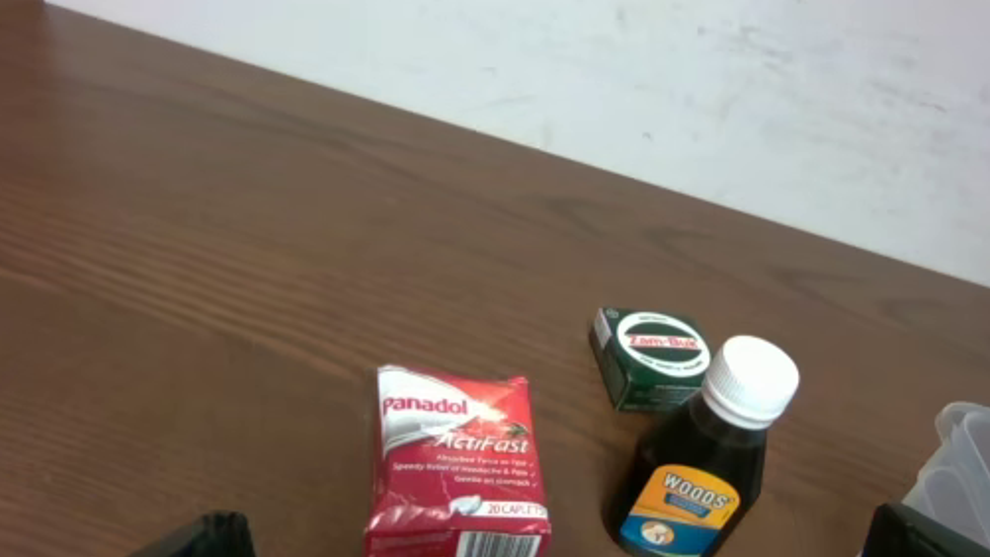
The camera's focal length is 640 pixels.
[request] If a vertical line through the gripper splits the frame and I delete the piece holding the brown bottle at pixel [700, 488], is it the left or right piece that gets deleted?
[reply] right
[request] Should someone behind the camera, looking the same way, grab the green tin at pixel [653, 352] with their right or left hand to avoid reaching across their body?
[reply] right
